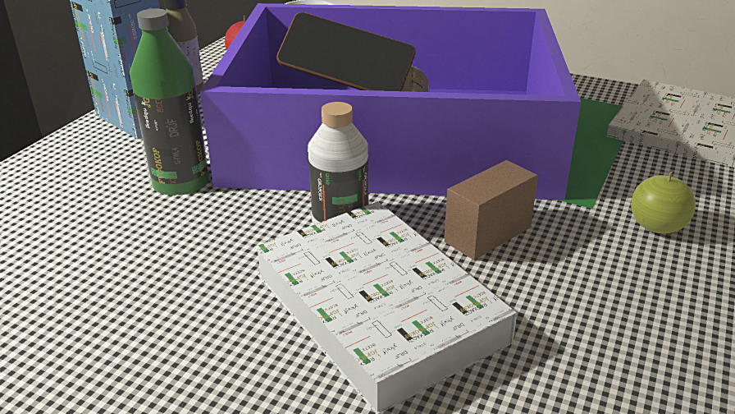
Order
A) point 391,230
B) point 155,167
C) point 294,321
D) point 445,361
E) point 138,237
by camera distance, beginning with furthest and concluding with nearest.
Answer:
point 155,167 > point 138,237 > point 391,230 > point 294,321 > point 445,361

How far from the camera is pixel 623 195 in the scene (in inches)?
32.35

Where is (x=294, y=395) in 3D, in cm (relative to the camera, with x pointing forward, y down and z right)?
(57.8, 15.0, -5.8)

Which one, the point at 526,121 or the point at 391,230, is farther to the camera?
the point at 526,121

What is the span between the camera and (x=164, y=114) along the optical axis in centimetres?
77.4

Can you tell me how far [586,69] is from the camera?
4.383 ft

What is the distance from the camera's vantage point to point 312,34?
902mm

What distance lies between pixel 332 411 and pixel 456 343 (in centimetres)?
11.1

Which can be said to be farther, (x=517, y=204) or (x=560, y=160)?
(x=560, y=160)

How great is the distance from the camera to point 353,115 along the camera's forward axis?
777mm

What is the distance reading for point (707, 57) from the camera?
123.6 centimetres

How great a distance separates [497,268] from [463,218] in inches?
2.35

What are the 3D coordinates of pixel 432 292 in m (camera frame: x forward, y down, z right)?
(0.628, 0.073, 0.056)

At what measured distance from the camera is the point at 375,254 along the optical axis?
0.674 meters

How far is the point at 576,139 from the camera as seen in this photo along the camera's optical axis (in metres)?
0.934

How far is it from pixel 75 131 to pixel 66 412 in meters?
0.502

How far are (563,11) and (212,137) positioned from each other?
2.524 feet
